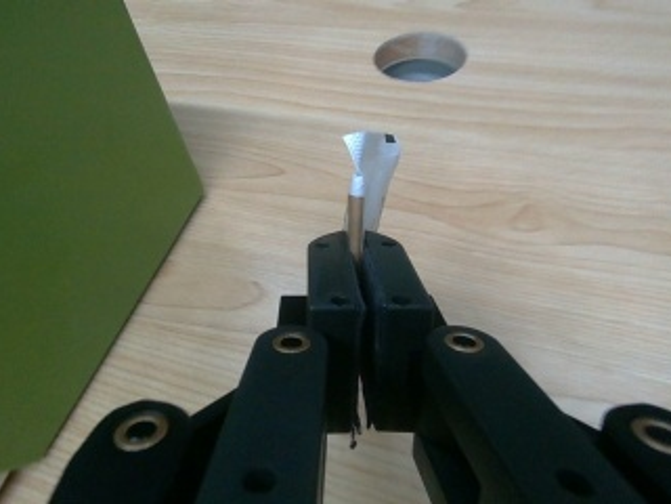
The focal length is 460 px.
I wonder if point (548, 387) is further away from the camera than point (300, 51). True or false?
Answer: False
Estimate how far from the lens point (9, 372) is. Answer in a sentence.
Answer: The photo places point (9, 372) at a depth of 121 millimetres.
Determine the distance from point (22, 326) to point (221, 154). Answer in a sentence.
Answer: As the crow flies, point (22, 326) to point (221, 154) is 125 millimetres.
